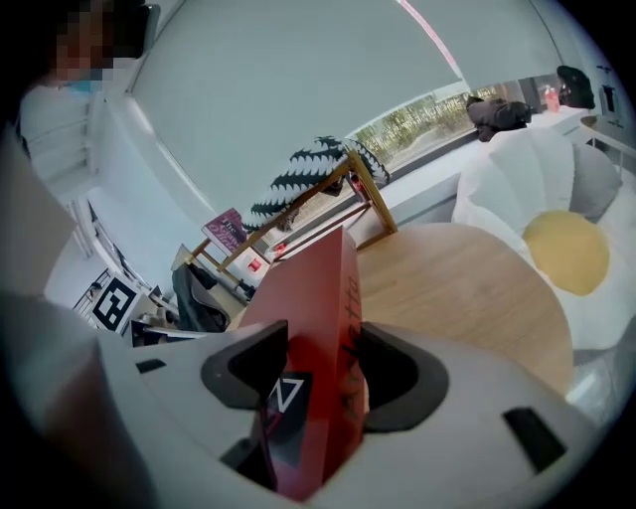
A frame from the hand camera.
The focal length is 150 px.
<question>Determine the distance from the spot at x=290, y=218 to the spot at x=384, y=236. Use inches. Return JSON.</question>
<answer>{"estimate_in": 19.6}</answer>
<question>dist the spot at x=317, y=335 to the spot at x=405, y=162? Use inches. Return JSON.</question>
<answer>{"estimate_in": 41.2}</answer>
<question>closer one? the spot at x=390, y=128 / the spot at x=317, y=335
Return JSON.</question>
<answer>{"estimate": "spot at x=317, y=335"}</answer>
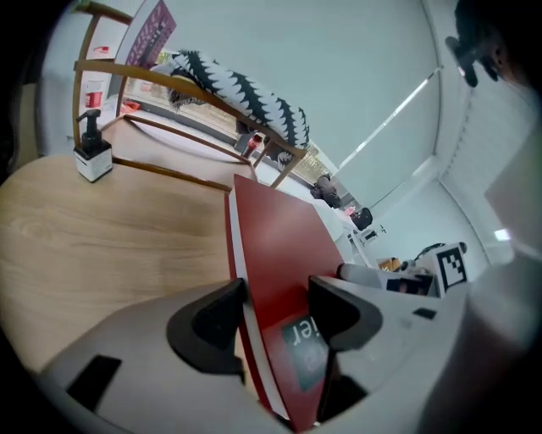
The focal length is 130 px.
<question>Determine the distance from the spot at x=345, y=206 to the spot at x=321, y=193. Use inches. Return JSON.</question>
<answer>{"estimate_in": 40.7}</answer>
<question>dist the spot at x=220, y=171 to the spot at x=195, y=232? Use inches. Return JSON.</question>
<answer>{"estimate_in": 12.8}</answer>
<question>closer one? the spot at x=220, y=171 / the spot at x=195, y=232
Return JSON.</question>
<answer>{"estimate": "spot at x=195, y=232"}</answer>
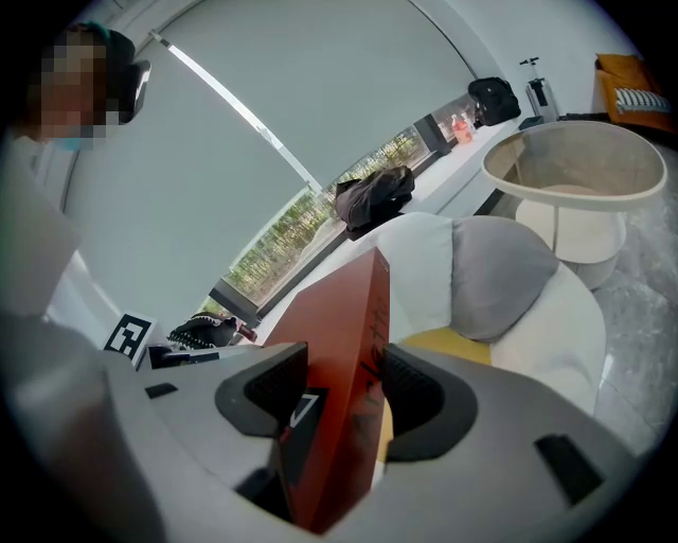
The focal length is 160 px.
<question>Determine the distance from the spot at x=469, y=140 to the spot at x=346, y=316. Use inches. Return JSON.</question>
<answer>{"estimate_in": 53.5}</answer>
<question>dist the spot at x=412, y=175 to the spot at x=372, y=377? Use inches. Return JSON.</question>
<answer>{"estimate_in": 31.4}</answer>
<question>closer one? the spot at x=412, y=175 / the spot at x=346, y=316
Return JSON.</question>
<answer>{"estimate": "spot at x=346, y=316"}</answer>
